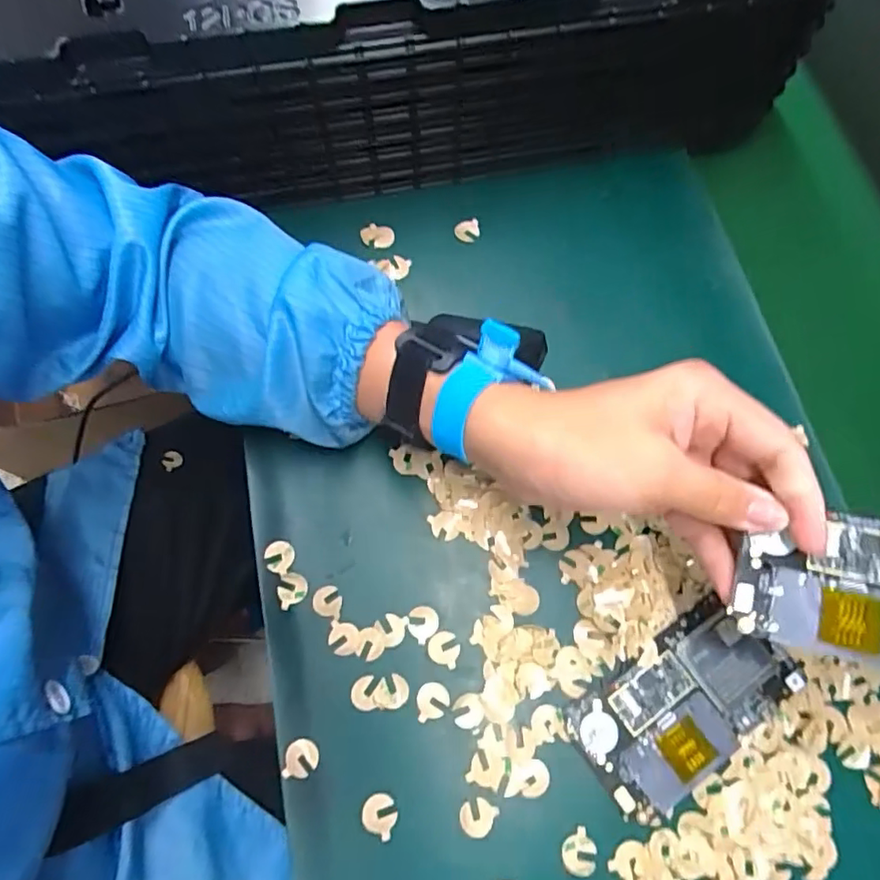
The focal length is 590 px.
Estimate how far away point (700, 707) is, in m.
0.318
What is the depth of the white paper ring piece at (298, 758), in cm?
31.5
